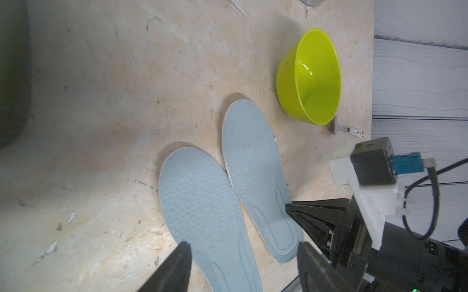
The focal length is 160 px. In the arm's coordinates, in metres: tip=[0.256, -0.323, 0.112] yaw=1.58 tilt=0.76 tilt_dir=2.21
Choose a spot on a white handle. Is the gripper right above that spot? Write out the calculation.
White handle: at (353, 131)
Spot straight below the gripper: (183, 201)
Error right in the picture ~ 0.401 m
Error up in the picture ~ 0.080 m
Picture right, in the arm's axes = (cos(yaw), sin(yaw)) = (cos(1.58), sin(1.58)) = (-0.009, 1.000)
Picture up, in the arm's axes = (-sin(yaw), cos(yaw)) = (-1.000, -0.009)
Move = error right * picture right + error up * picture up = 0.401 * (-0.009, 1.000) + 0.080 * (-1.000, -0.009) = (-0.084, 0.400) m
Target = tip + move = (0.256, -0.323) + (-0.084, 0.400) = (0.172, 0.077) m
Distance to move = sqrt((-0.084)**2 + 0.400**2) = 0.409 m
Lined up (within 0.02 m)? 0.409 >= 0.02, so no
